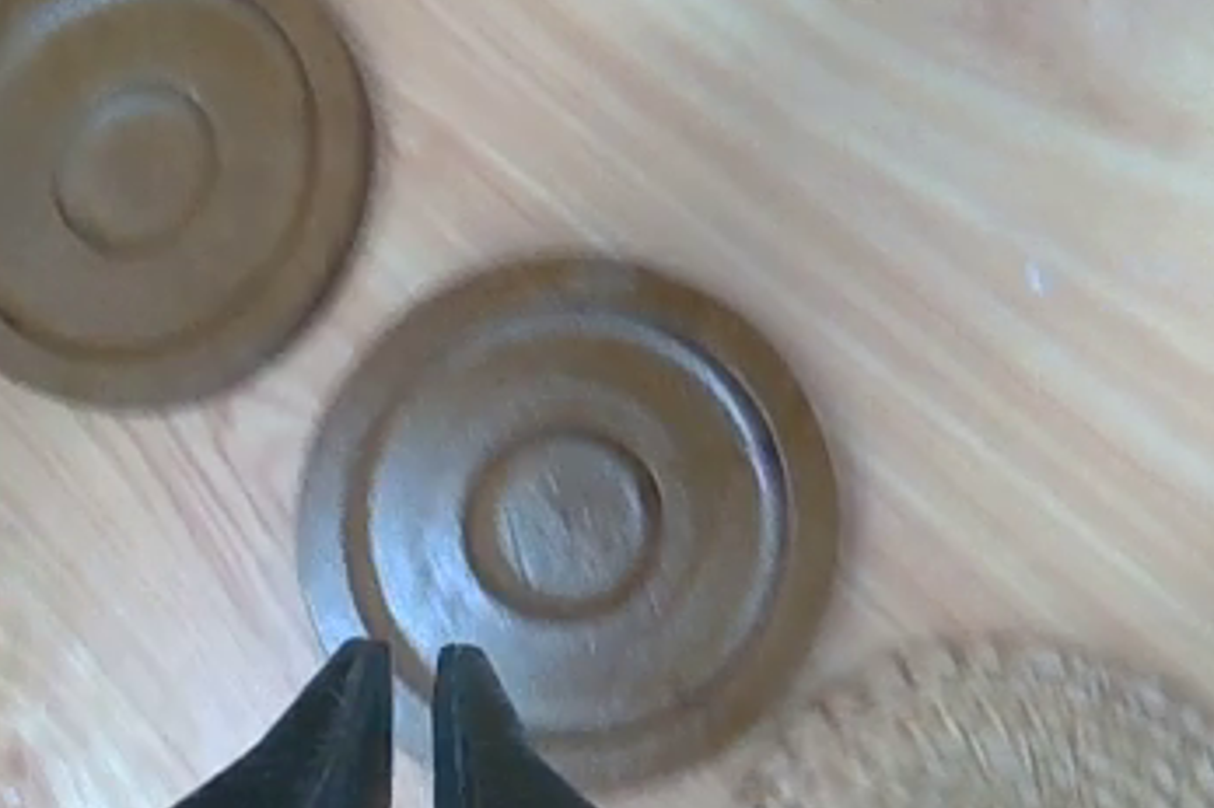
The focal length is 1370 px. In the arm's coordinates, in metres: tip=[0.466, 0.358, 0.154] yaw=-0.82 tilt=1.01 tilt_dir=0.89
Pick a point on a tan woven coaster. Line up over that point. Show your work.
Tan woven coaster: pixel (988, 771)
Going straight down, the gripper lands at: (572, 673)
Gap right in the image ≈ 0.078 m
Gap up in the image ≈ -0.018 m
Image right, in the arm's axes = (cos(yaw), sin(yaw)) = (cos(-0.82), sin(-0.82)) = (0.682, -0.731)
Image up, in the arm's axes = (-sin(yaw), cos(yaw)) = (0.731, 0.682)
Move = gap right · image right + gap up · image up = 0.078 · (0.682, -0.731) + (-0.018) · (0.731, 0.682) = (0.040, -0.069) m
New position = tip + move = (0.466, 0.358) + (0.040, -0.069) = (0.506, 0.289) m
Length of the move = √(0.040² + (-0.069)²) = 0.080 m
Lined up before the move (within 0.02 m)? 0.080 ≥ 0.02, so no
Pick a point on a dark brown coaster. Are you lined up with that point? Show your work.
Dark brown coaster: pixel (141, 166)
Going straight down, the gripper lands at: (572, 673)
Gap right in the image ≈ -0.097 m
Gap up in the image ≈ 0.113 m
Image right, in the arm's axes = (cos(yaw), sin(yaw)) = (cos(-0.82), sin(-0.82)) = (0.682, -0.731)
Image up, in the arm's axes = (-sin(yaw), cos(yaw)) = (0.731, 0.682)
Move = gap right · image right + gap up · image up = -0.097 · (0.682, -0.731) + 0.113 · (0.731, 0.682) = (0.016, 0.148) m
New position = tip + move = (0.466, 0.358) + (0.016, 0.148) = (0.482, 0.506) m
Length of the move = √(0.016² + 0.148²) = 0.149 m
Lined up (within 0.02 m)? 0.149 ≥ 0.02, so no
